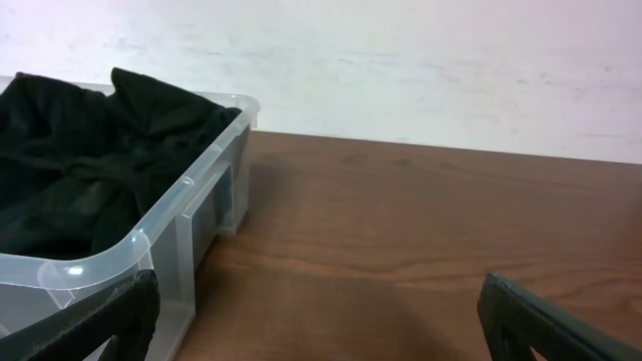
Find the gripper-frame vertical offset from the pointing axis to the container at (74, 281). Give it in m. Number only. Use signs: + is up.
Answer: -0.031
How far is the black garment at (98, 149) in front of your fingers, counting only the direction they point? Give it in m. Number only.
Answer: 0.236
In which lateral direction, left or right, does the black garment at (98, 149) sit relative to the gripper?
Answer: left
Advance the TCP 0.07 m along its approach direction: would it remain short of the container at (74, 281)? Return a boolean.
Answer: False
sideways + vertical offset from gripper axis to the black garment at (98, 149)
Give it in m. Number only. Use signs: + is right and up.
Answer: (-0.224, -0.038)
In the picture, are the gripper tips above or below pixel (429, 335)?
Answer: Above
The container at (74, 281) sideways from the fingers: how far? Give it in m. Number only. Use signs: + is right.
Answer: -0.110
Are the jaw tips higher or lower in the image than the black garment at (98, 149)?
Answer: Lower
